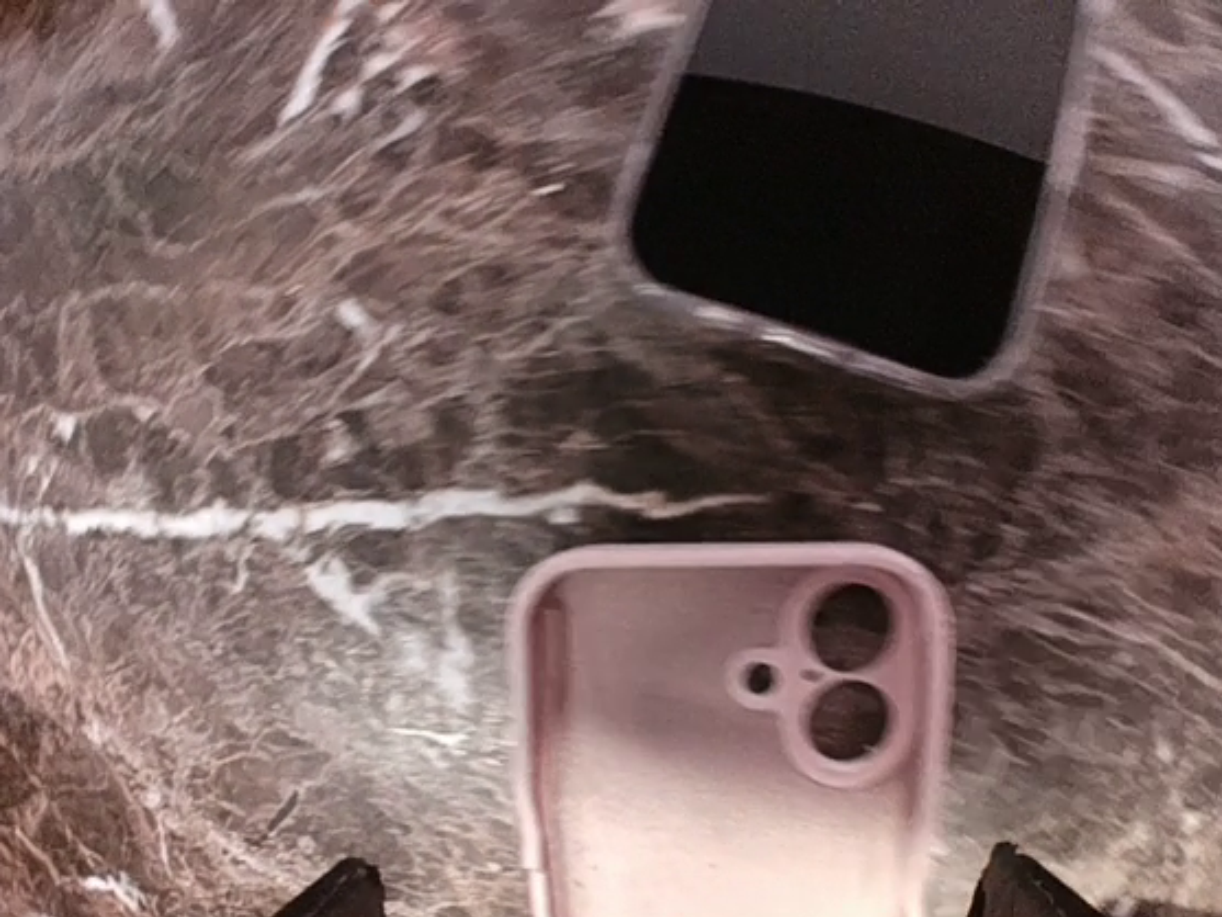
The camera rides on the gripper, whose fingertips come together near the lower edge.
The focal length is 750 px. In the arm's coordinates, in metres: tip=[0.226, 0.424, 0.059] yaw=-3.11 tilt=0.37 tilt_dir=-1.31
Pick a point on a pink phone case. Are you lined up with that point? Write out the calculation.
Pink phone case: at (738, 812)
Spot straight below the gripper: (706, 778)
Gap right in the picture ~ 0.006 m
Gap up in the picture ~ -0.007 m
Picture right, in the arm's axes = (cos(yaw), sin(yaw)) = (cos(-3.11), sin(-3.11)) = (-1.000, -0.032)
Picture up, in the arm's axes = (-sin(yaw), cos(yaw)) = (0.032, -1.000)
Move = gap right * picture right + gap up * picture up = 0.006 * (-1.000, -0.032) + (-0.007) * (0.032, -1.000) = (-0.006, 0.007) m
Target = tip + move = (0.226, 0.424) + (-0.006, 0.007) = (0.220, 0.431) m
Distance to move = sqrt((-0.006)**2 + 0.007**2) = 0.009 m
Lined up (within 0.02 m)? 0.009 < 0.02, so yes
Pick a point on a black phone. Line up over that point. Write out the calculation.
Black phone: at (858, 198)
Spot straight below the gripper: (706, 778)
Gap right in the picture ~ 0.027 m
Gap up in the picture ~ 0.104 m
Picture right, in the arm's axes = (cos(yaw), sin(yaw)) = (cos(-3.11), sin(-3.11)) = (-1.000, -0.032)
Picture up, in the arm's axes = (-sin(yaw), cos(yaw)) = (0.032, -1.000)
Move = gap right * picture right + gap up * picture up = 0.027 * (-1.000, -0.032) + 0.104 * (0.032, -1.000) = (-0.024, -0.105) m
Target = tip + move = (0.226, 0.424) + (-0.024, -0.105) = (0.202, 0.319) m
Distance to move = sqrt((-0.024)**2 + (-0.105)**2) = 0.108 m
Lined up already (within 0.02 m)? 0.108 >= 0.02, so no
